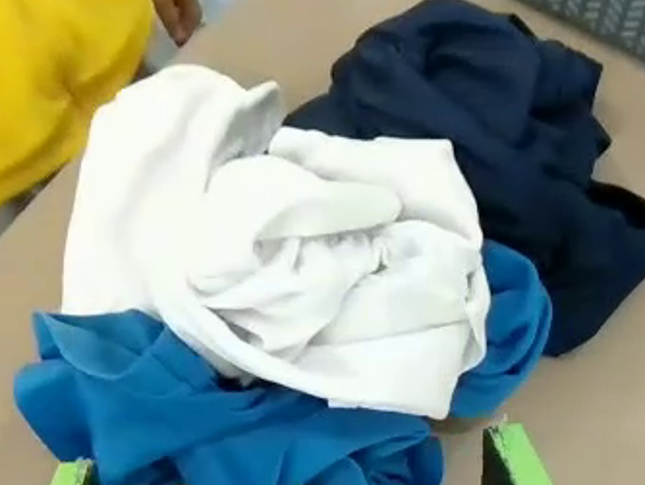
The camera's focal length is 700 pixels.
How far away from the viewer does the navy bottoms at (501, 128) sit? 0.347 meters
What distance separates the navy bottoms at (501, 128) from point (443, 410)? 0.145 meters
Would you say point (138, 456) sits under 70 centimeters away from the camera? yes
